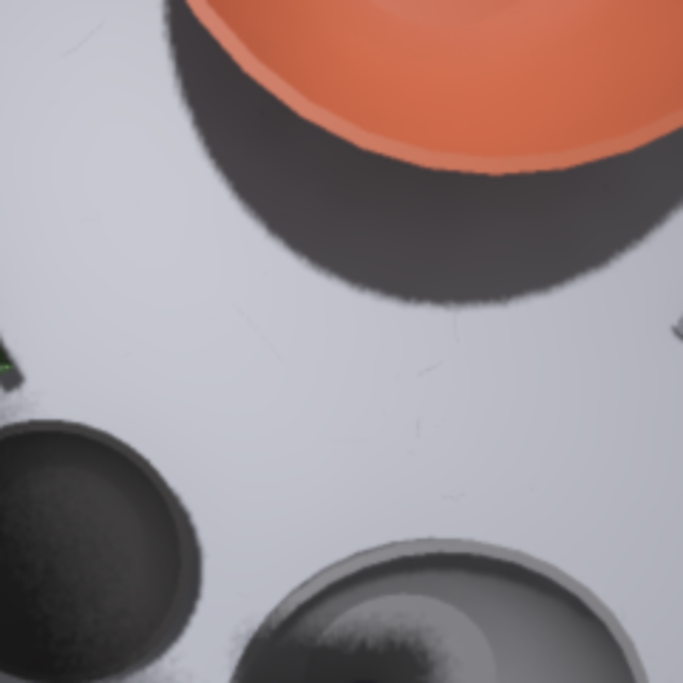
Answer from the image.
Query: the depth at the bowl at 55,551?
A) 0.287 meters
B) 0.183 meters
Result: B) 0.183 meters
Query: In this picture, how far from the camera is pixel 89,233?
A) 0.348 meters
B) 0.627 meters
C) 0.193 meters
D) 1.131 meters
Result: C) 0.193 meters
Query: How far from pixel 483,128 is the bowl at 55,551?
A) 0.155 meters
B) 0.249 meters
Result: A) 0.155 meters
